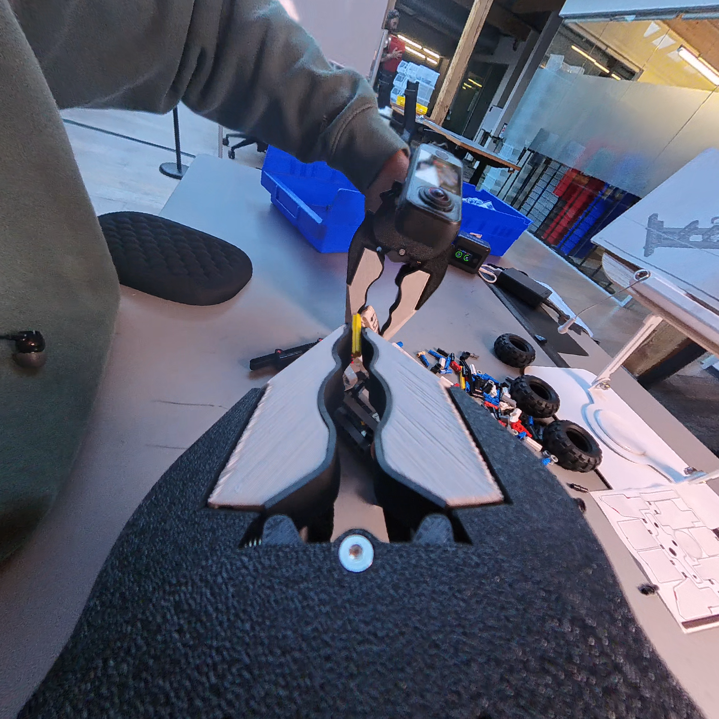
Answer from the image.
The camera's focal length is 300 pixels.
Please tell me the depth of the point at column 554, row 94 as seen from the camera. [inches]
174.6
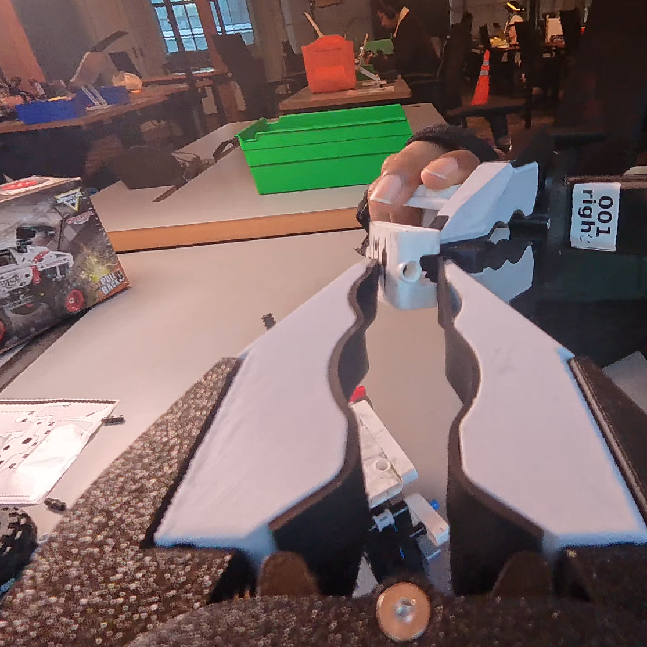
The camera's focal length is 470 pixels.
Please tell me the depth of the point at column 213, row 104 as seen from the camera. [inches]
184.1
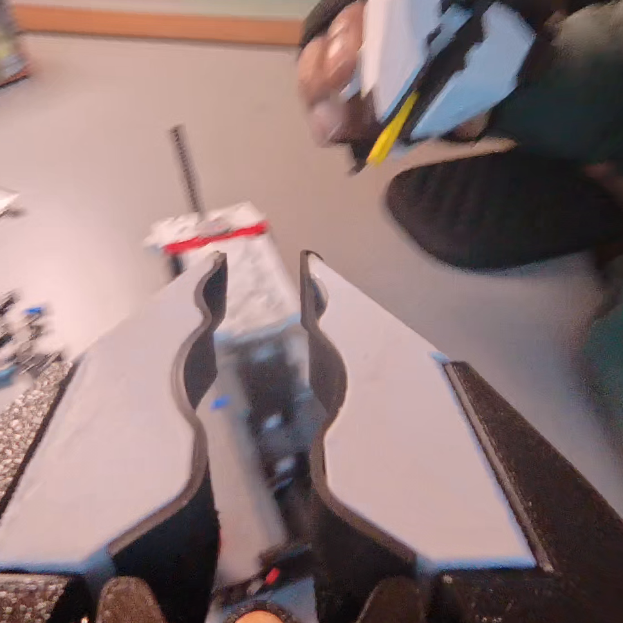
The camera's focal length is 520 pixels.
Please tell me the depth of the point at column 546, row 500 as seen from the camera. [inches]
2.9
